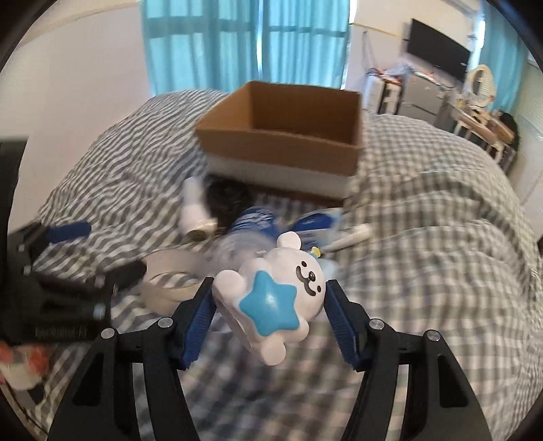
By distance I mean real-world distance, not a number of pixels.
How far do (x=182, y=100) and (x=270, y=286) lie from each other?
70.3 centimetres

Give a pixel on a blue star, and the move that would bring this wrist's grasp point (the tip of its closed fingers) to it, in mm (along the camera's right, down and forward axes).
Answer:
(272, 299), offset (-1, -4, -38)

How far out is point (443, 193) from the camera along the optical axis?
21.6cm

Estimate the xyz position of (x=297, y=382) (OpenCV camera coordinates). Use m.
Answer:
(0.018, 0.109, 0.118)

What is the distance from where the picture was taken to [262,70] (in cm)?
188.1

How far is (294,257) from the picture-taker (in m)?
0.109

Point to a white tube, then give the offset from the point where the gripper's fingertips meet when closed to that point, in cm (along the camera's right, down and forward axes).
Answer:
(353, 235), offset (9.5, -2.7, 10.3)

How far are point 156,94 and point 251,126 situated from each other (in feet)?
2.651

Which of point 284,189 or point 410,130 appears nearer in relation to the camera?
point 284,189

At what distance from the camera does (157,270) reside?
205mm

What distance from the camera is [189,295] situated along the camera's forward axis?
15.5 cm

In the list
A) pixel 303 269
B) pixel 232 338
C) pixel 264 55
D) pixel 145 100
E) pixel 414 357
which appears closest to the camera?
pixel 414 357

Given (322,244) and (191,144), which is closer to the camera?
(322,244)

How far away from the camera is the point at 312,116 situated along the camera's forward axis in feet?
1.194

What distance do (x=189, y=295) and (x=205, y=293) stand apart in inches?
2.80

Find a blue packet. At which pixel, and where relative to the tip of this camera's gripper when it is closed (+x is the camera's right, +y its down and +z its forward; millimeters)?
[316, 220], offset (49, -45, 102)

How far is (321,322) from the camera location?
5.28 inches

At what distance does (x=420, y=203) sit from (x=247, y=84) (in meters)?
0.362

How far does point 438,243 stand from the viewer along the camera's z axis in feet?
0.555

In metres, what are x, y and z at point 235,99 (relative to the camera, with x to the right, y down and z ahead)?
(-0.064, -0.227, 0.319)
